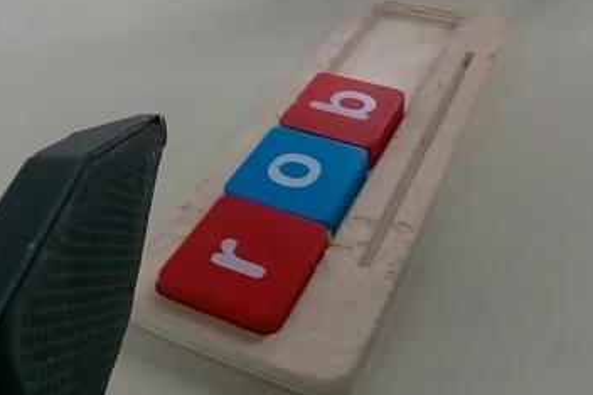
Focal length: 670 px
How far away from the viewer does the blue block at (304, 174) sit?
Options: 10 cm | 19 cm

19 cm

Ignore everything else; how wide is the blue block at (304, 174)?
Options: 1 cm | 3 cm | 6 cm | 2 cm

3 cm

